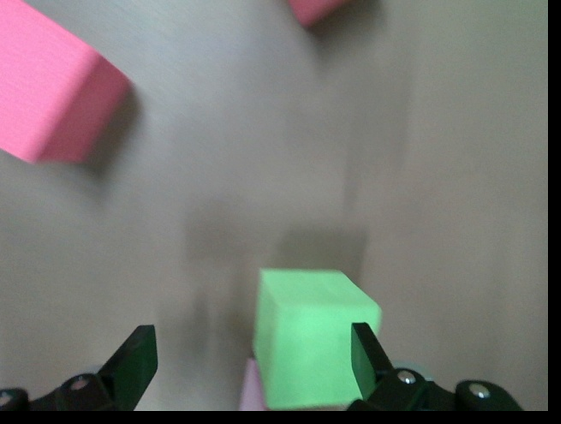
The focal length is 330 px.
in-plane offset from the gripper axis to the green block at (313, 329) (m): 0.030 right, 0.002 down
